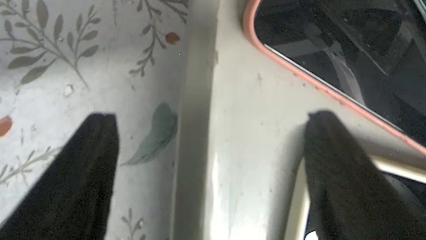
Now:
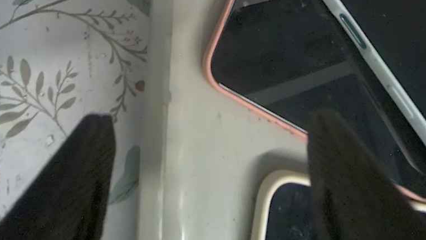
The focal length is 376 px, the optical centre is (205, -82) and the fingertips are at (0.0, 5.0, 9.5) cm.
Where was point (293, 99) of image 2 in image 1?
[343, 68]
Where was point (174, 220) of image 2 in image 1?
[207, 186]
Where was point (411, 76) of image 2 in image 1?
out of view
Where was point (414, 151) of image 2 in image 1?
out of view
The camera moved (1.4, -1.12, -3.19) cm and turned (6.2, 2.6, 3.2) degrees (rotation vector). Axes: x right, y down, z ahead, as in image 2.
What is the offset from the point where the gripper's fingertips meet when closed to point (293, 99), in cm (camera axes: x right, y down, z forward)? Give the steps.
Match in image 1: (343, 68)
Lens distortion: small
Corrected for the turn = (343, 68) rotated by (-6.2, -2.6, -3.2) degrees = (340, 107)
Shift in x = 340 − 293 = 47 px
Pixels from centre = 340 − 205 = 135 px
Depth = (focal length × move right − pixels from centre × move ahead) ÷ shift = (376 × 1.4 − 135 × (-3.19)) ÷ 47 = (526.4 − (-430.65)) ÷ 47 = 957.05 ÷ 47 = 20.4 cm
Right of the camera ≈ 4.8 cm
Down from the camera ≈ 9.2 cm
Offset = (right, down, depth) − fingertips = (4.8, 9.2, 20.4) − (0.0, 5.0, 9.5) = (4.8, 4.2, 10.9) cm
Between the fingers? no
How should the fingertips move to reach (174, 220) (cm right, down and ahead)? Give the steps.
Match in image 1: (207, 186)
Lens distortion: small, but non-square pixels can throw off triangulation
Depth ≈ 17.6 cm
Right of the camera ≈ -1.5 cm
Down from the camera ≈ 13.2 cm
Offset = (right, down, depth) − fingertips = (-1.5, 13.2, 17.6) − (0.0, 5.0, 9.5) = (-1.5, 8.2, 8.1) cm
Between the fingers? no
